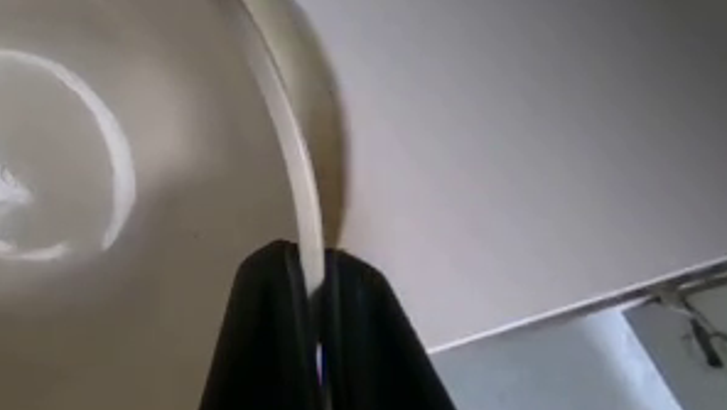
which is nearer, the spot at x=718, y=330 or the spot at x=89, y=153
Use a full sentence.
Of the spot at x=718, y=330 and the spot at x=89, y=153, nearest the camera position is the spot at x=89, y=153.
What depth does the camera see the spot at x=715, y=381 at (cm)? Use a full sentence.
The range from the camera to the spot at x=715, y=381 is 43.4 cm.
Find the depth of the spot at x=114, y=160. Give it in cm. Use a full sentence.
The estimated depth of the spot at x=114, y=160 from the camera is 19.2 cm.
